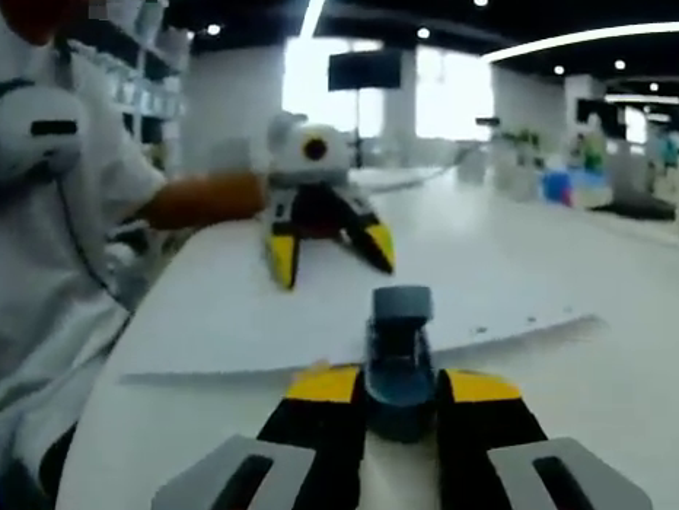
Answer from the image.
Query: From where this photo was taken, how far away is the spot at (474, 108)?
a: 47.0 inches b: 177.6 inches c: 24.2 inches d: 91.4 inches
Result: b: 177.6 inches
Query: From where this photo was taken, how far away is the punch at (399, 344)?
a: 4.7 inches b: 8.5 inches
Result: a: 4.7 inches
Query: From where this photo was taken, how far away is the spot at (276, 104)?
a: 160.4 inches b: 230.1 inches
Result: a: 160.4 inches
